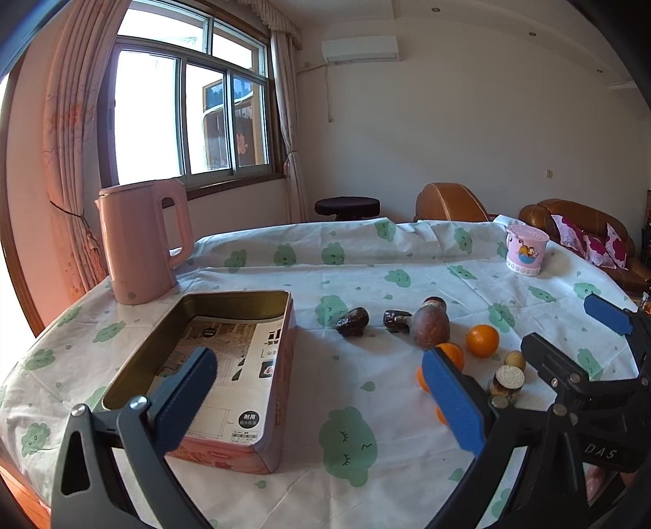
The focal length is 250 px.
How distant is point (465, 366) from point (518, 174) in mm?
2797

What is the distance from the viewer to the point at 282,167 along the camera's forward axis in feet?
7.492

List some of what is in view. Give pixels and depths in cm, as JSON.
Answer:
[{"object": "pink rectangular metal tin", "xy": [281, 366], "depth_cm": 19.7}]

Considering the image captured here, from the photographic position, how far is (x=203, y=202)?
1398mm

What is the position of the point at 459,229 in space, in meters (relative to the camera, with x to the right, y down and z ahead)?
(0.314, -0.108, 0.481)

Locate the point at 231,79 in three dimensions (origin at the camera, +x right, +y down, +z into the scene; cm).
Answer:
(-69.0, -158.0, 142.0)

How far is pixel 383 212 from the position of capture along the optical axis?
2.496 m

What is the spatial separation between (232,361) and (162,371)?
0.287 ft

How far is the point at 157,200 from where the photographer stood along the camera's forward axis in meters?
0.361

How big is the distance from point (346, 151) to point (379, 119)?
49.6cm

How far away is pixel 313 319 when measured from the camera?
31.7 cm

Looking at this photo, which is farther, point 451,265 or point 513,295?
point 451,265

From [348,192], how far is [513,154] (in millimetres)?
1910

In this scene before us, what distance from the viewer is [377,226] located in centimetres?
50.1

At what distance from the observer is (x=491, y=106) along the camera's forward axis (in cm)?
160.9

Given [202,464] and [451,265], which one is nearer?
[202,464]

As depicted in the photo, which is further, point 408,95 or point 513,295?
point 408,95

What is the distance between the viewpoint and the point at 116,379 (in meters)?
0.155
